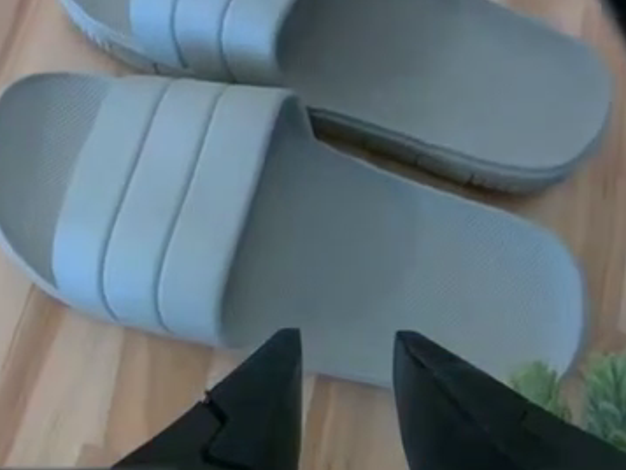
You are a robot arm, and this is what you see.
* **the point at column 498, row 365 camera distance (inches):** 8.9
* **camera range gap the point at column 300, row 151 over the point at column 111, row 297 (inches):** 1.5
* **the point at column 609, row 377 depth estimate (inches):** 6.3
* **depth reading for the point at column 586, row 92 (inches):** 10.1
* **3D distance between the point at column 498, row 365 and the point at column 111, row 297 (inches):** 6.0
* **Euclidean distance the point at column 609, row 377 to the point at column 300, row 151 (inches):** 5.6
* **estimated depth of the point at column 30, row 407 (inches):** 9.4
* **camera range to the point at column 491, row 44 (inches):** 10.6
